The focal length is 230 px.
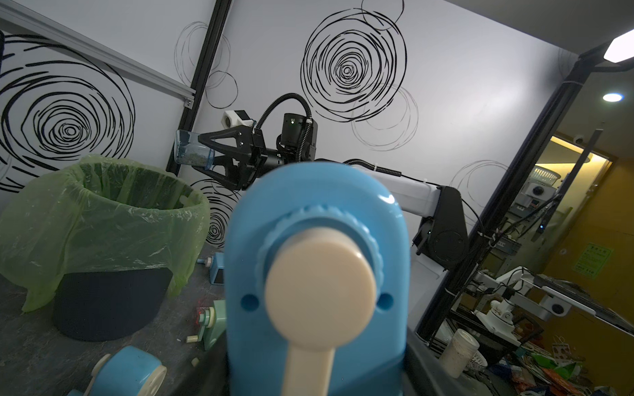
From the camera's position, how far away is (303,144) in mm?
438

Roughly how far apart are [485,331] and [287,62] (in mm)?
1411

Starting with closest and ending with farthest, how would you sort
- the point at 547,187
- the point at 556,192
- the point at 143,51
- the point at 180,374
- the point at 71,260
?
the point at 180,374 → the point at 71,260 → the point at 556,192 → the point at 143,51 → the point at 547,187

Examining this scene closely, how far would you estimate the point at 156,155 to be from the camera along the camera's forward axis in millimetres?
745

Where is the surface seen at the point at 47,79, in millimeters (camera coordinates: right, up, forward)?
(-522, 214, 435)

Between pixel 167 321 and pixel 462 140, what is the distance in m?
0.876

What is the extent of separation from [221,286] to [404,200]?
1.706ft

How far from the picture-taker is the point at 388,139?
0.717 m

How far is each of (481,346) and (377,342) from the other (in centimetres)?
150.8

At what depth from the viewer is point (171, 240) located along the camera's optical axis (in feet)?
1.200

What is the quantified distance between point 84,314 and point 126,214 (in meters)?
0.183

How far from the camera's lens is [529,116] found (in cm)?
65.6

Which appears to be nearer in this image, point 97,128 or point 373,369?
point 373,369

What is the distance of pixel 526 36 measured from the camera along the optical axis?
2.083 feet

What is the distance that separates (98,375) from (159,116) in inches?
25.19

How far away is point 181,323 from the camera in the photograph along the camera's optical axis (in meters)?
0.476

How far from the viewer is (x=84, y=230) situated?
30.3 centimetres

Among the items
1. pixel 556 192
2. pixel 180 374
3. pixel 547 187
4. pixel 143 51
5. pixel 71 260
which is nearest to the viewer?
pixel 180 374

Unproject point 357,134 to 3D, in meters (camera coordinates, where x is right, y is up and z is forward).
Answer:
(0.130, 0.190, 0.728)

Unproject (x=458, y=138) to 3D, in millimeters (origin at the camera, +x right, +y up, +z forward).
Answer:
(425, 168, 689)

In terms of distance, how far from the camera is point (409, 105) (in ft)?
2.289

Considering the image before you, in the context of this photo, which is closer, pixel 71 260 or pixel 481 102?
pixel 71 260
